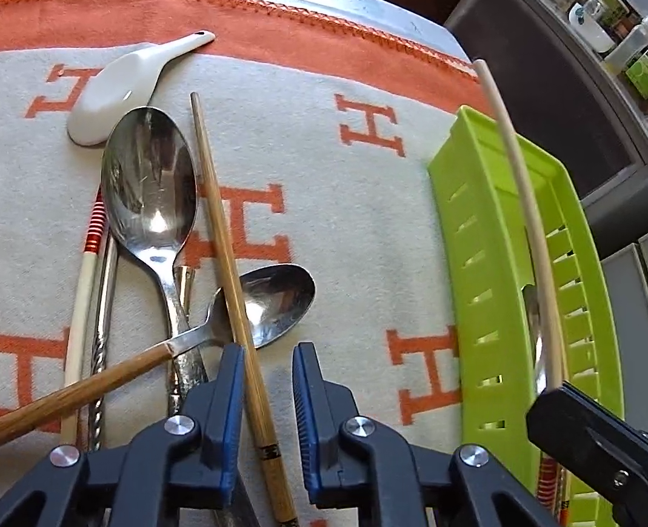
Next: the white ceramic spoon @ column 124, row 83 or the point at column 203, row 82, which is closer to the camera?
The white ceramic spoon @ column 124, row 83
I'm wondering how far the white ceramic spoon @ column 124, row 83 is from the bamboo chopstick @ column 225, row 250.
Around 9.6 cm
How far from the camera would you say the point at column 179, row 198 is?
Around 13.5 cm
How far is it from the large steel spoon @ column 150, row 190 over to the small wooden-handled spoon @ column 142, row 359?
Around 6.3 cm
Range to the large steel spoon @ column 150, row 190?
Around 12.8 cm
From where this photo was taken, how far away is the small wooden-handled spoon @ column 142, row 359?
Around 11.2 cm
